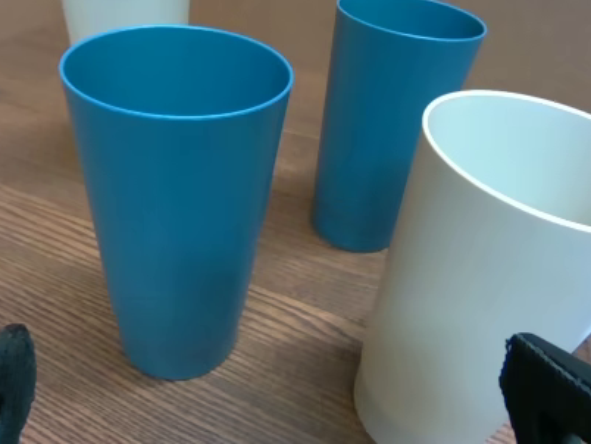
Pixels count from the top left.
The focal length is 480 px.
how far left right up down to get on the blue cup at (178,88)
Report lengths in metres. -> 0.047 metres left, then 0.009 metres up
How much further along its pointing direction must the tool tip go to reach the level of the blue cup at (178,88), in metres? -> 0.161 metres
